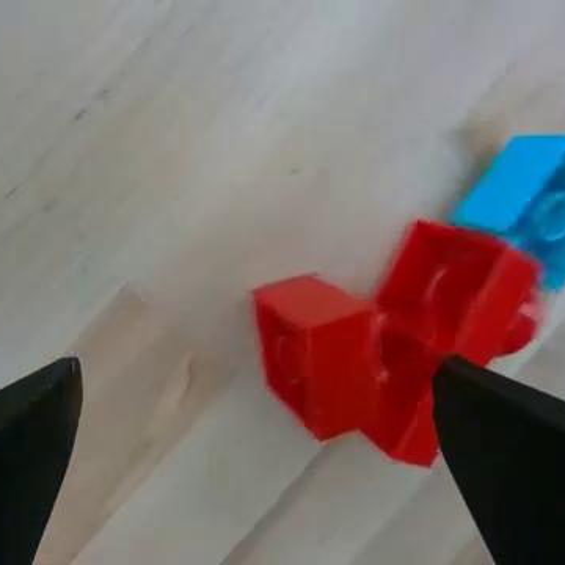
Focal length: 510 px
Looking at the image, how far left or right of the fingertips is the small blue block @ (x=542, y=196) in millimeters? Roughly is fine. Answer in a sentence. It comes to 80 millimetres right.
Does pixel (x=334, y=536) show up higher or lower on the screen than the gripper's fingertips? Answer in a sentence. In the photo, pixel (x=334, y=536) appears lower than the gripper's fingertips.
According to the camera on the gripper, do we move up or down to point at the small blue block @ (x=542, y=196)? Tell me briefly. Up, toward the small blue block @ (x=542, y=196).
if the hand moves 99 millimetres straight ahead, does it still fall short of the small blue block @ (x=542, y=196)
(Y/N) N
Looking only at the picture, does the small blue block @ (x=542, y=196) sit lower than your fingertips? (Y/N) N.
